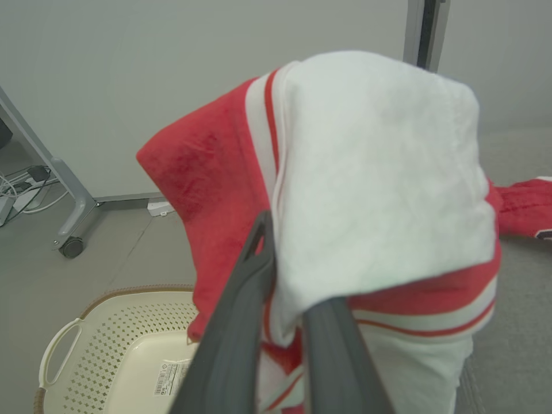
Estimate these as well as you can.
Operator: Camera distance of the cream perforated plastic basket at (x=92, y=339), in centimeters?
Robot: 53.0
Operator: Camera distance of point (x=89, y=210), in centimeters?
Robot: 93.2
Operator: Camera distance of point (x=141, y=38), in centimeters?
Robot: 58.8
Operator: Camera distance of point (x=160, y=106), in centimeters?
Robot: 69.2
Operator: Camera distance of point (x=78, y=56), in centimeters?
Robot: 62.5
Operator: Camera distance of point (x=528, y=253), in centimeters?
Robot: 22.3
